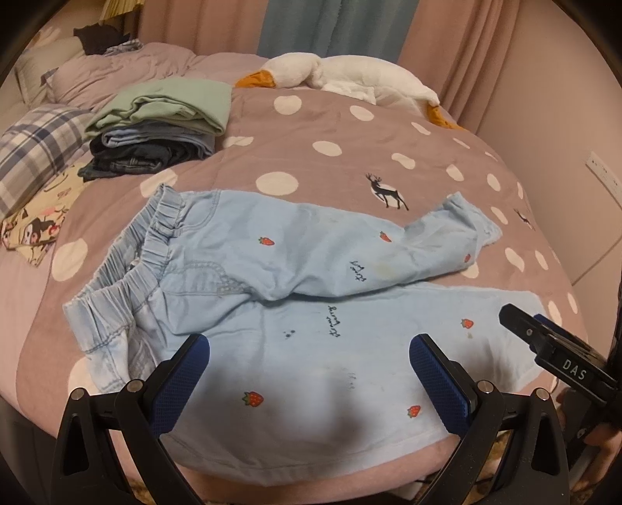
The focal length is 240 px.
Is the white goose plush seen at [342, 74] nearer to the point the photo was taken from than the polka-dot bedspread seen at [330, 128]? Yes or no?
No
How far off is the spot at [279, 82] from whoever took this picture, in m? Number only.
0.581
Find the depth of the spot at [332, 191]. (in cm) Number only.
36.8
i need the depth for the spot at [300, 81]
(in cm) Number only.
62.5
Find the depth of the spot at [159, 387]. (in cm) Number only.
6.3
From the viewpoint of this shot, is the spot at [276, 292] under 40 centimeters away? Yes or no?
Yes
